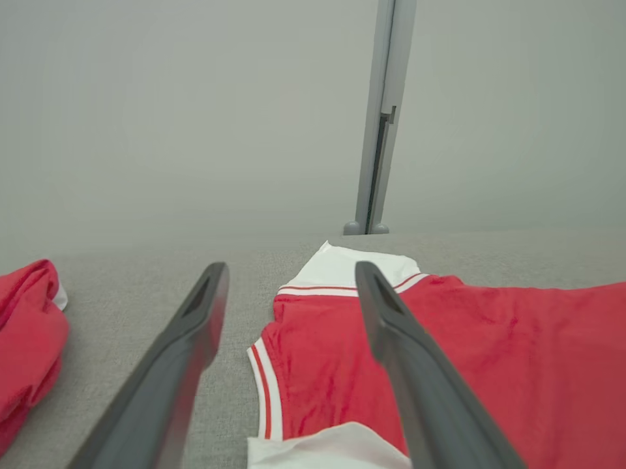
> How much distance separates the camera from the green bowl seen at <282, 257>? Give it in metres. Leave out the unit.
Not visible
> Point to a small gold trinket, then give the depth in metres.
No small gold trinket in this image
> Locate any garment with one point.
<501, 364>
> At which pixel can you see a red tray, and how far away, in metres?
No red tray in view
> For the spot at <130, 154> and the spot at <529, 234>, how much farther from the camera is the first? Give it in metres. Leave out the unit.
0.168
